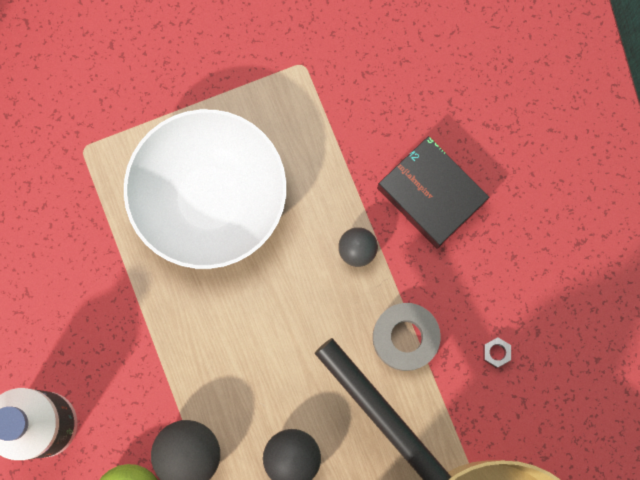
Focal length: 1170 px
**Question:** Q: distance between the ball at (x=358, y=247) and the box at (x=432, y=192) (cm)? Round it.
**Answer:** ~10 centimetres

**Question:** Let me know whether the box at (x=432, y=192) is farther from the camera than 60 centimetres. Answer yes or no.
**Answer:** Yes

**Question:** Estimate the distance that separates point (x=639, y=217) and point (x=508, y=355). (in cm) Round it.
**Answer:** ~20 centimetres

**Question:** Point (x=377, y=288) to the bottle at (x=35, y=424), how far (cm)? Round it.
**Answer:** ~36 centimetres

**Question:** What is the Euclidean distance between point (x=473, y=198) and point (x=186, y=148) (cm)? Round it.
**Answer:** ~30 centimetres

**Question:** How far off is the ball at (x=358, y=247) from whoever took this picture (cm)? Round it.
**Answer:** ~116 centimetres

